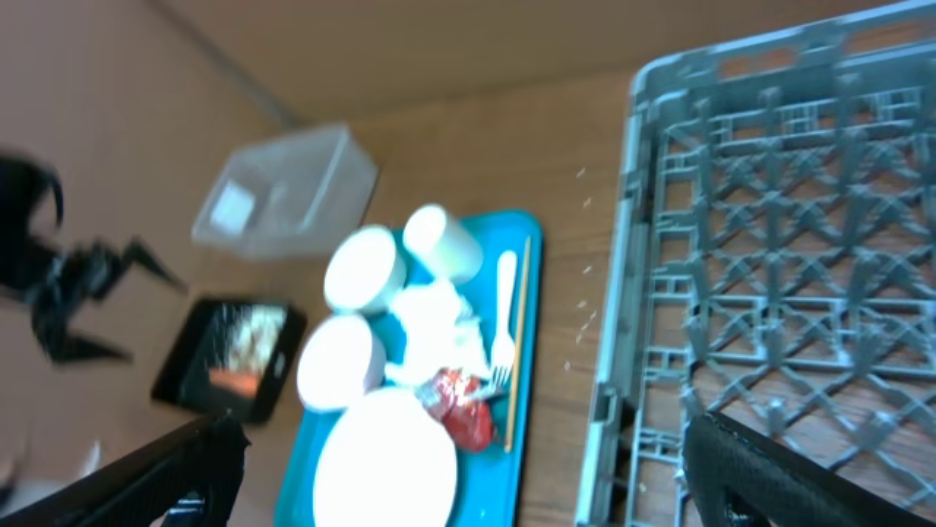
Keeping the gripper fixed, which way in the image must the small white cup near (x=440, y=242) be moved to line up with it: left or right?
Right
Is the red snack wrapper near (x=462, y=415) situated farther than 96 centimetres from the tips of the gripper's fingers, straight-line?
No
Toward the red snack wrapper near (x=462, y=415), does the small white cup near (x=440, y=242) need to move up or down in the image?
Down
